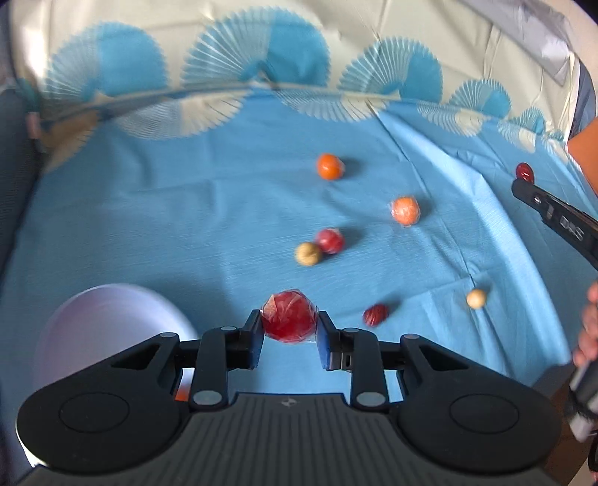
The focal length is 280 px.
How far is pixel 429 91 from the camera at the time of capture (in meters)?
0.508

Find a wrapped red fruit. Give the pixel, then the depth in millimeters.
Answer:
(289,316), 137 millimeters

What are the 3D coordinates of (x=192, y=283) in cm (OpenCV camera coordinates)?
(-10.8, 3.7, 28.9)

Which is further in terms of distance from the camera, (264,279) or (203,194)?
(203,194)

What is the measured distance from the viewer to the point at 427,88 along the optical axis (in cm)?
50.3

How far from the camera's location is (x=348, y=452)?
0.043m

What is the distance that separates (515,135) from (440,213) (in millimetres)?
545

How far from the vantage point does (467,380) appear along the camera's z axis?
0.196ft

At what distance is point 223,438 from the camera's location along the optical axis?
0.151ft

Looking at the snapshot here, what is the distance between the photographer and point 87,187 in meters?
0.332

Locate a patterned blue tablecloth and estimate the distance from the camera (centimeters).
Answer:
(186, 209), 33.4 centimeters

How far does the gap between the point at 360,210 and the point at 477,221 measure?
0.706 ft

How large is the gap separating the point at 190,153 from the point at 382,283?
0.324 meters

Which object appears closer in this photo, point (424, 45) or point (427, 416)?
point (427, 416)

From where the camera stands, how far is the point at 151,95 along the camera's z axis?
15.68 inches

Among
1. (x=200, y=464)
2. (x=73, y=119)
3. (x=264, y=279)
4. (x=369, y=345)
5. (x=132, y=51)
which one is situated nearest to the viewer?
(x=200, y=464)

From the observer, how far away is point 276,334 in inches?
5.41

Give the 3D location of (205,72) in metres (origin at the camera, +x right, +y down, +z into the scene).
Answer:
(-0.151, -0.309, 0.397)

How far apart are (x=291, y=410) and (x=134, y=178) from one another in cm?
39.5
